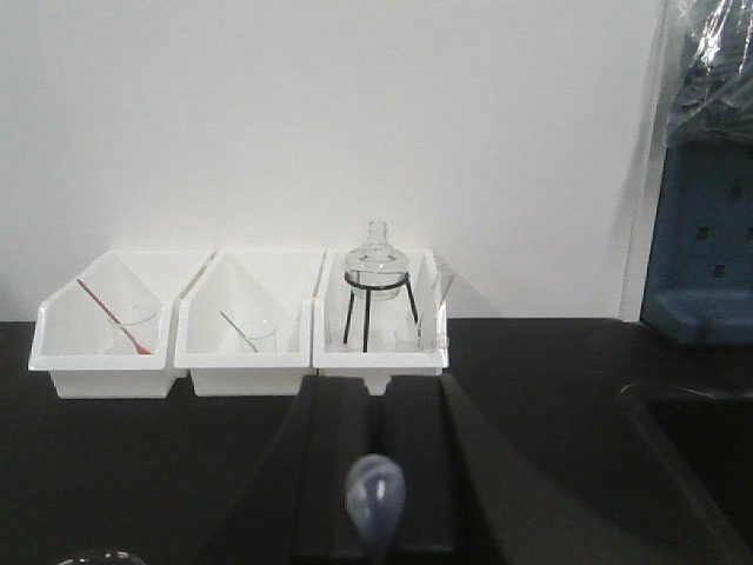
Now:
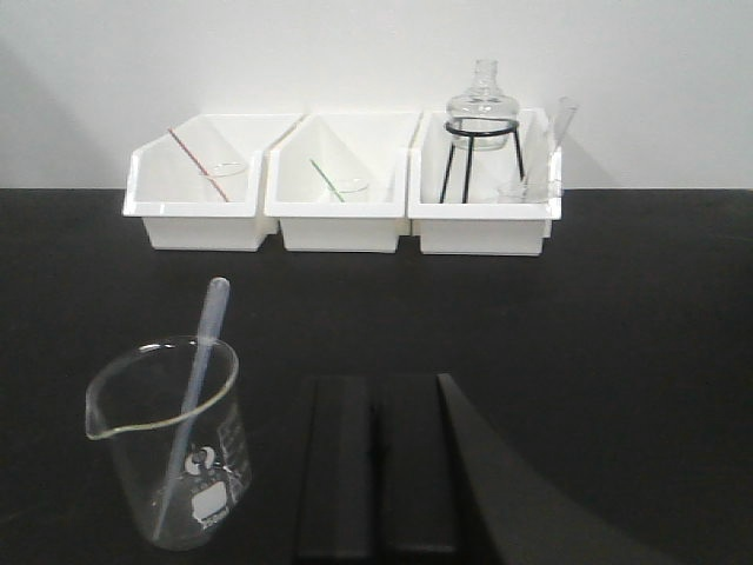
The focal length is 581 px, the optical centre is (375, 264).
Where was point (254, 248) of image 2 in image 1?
[163, 395]
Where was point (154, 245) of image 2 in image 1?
[60, 395]
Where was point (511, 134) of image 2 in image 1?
[403, 286]
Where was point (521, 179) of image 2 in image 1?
[415, 323]
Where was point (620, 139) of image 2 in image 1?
[500, 275]
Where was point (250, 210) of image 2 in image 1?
[159, 362]
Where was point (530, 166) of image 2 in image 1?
[422, 310]
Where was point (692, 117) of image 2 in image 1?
[557, 258]
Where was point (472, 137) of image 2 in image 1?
[369, 290]
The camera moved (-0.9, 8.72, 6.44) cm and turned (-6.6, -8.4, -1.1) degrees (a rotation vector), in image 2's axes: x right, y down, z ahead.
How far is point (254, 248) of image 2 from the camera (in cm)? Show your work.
Same point in image 1: (163, 395)
Lens distortion: small
Corrected for the turn = (163, 395) rotated by (6.6, 8.4, 1.1) degrees = (257, 319)
Parallax in y = 319 − 248 = 71 px
Pixels from centre = 319 − 264 = 55 px
Depth = (focal length × move down − pixels from centre × move ahead) / parallax = (581 × 8.72 − 55 × 6.44) / 71 = (5066.32 − 354.2) / 71 = 4712.12 / 71 = 66.4 cm
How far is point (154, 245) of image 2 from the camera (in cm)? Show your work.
Same point in image 1: (60, 395)
Lens distortion: small
Corrected for the turn = (60, 395) rotated by (6.6, 8.4, 1.1) degrees = (166, 315)
Parallax in y = 315 − 245 = 70 px
Pixels from centre = 315 − 264 = 51 px
Depth = (focal length × move down − pixels from centre × move ahead) / parallax = (581 × 8.72 − 51 × 6.44) / 70 = (5066.32 − 328.44) / 70 = 4737.88 / 70 = 67.7 cm
